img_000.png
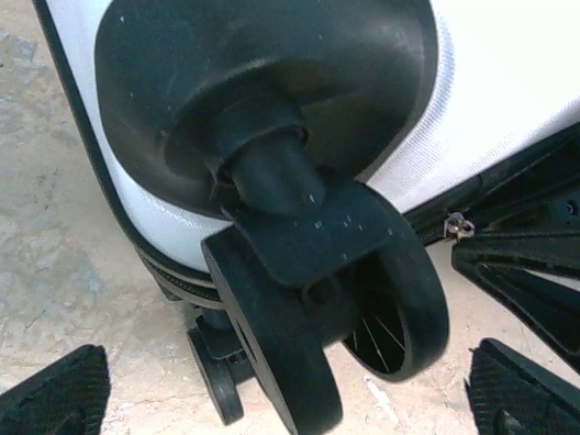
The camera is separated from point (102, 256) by 0.28 metres.
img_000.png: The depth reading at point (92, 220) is 0.28 metres.
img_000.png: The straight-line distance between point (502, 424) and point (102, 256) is 0.25 metres.
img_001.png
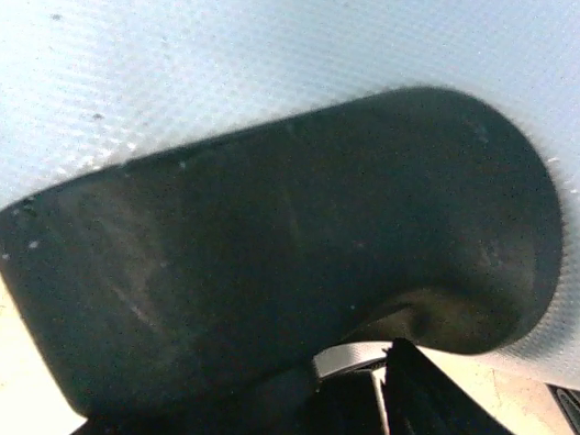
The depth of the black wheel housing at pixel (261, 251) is 0.06 metres.
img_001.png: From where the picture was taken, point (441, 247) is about 0.07 metres away.
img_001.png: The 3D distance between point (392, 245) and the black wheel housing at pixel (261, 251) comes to 0.02 metres.
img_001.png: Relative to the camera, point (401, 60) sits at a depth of 0.06 metres.
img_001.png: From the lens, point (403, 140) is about 0.06 metres away.
